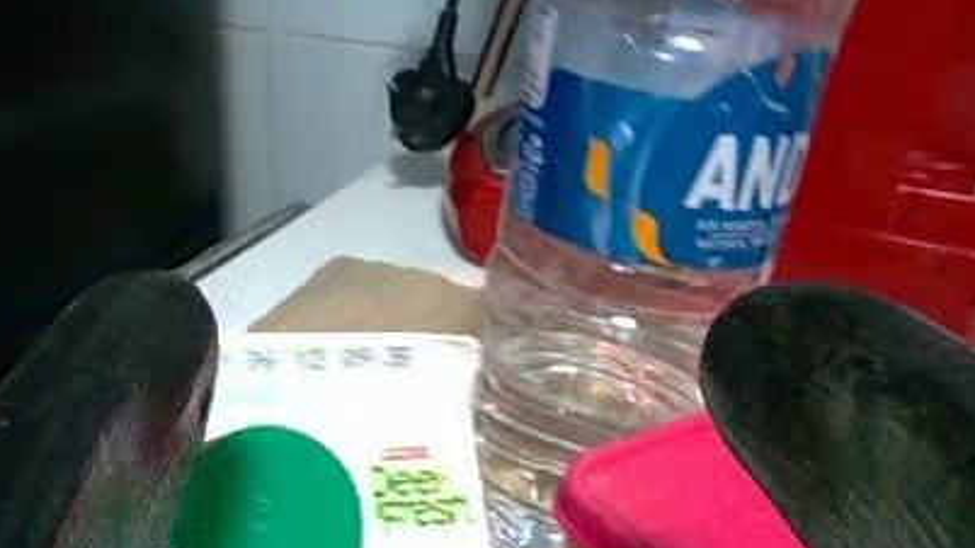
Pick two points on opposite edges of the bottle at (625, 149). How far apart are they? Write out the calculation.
Physical span ≈ 5.4 cm
Edge pixels: (518, 133), (798, 177)
Span in pixels = √((798 - 518)² + (177 - 133)²) = 283 px
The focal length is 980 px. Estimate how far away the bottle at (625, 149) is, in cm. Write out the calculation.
Depth = focal length × physical span / span in pixels = 980 × 5.4 / 283 = 18.7 cm
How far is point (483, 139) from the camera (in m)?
0.463
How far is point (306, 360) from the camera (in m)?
0.150
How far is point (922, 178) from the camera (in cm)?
35.3
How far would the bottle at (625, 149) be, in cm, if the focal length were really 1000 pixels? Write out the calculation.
Depth = focal length × physical span / span in pixels = 1000 × 5.4 / 283 = 19.1 cm
